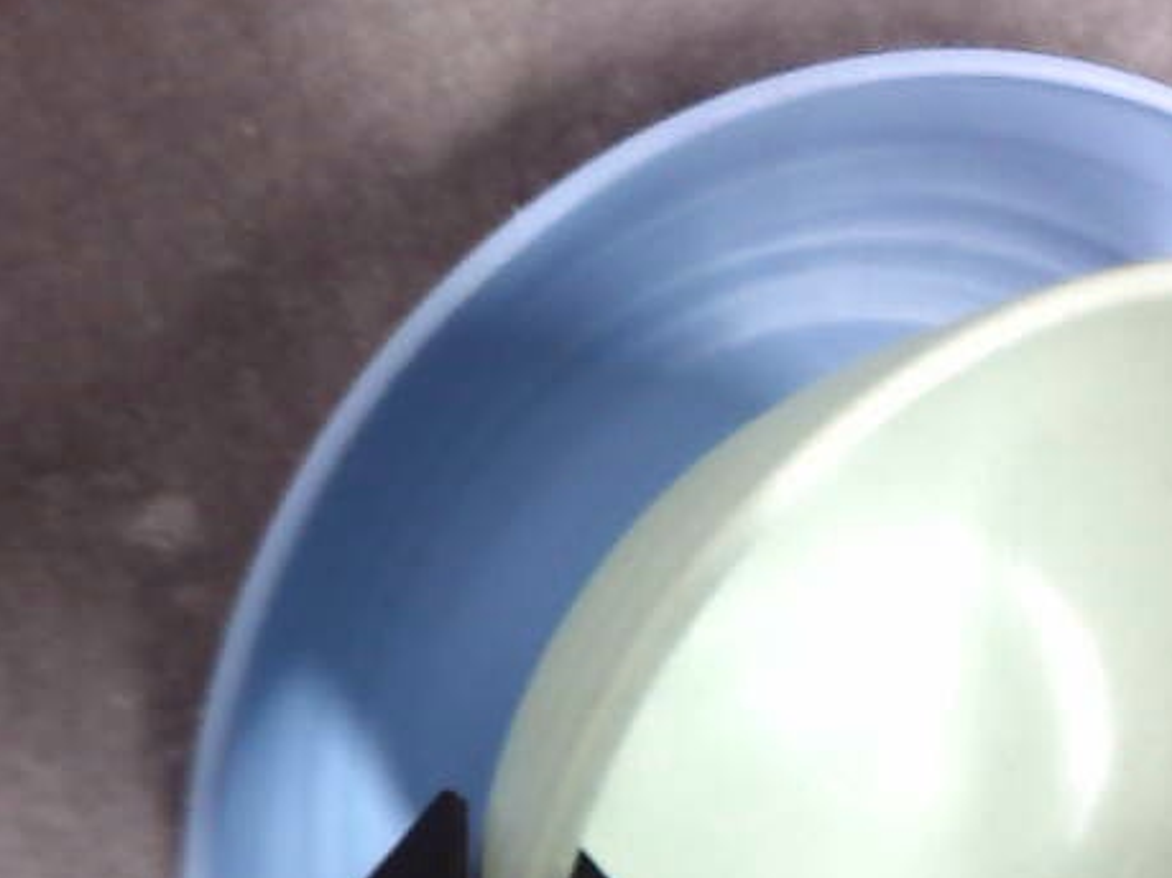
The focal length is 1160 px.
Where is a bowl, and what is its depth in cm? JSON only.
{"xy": [930, 751], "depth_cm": 15.4}
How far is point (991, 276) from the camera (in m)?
0.169
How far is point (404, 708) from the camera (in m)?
0.156
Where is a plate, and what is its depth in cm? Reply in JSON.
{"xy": [496, 498], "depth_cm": 15.7}
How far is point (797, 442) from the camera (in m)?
0.092
